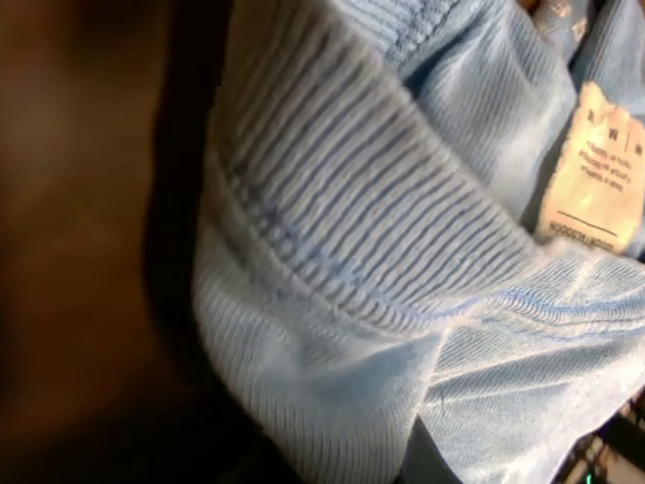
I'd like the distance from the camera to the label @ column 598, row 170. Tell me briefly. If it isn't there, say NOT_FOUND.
It's about 0.095 m away.
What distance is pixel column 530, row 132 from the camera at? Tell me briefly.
About 0.082 m from the camera.
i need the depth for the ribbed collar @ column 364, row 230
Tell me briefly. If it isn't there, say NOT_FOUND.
About 0.058 m from the camera.
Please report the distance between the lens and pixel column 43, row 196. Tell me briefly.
Roughly 0.051 m.
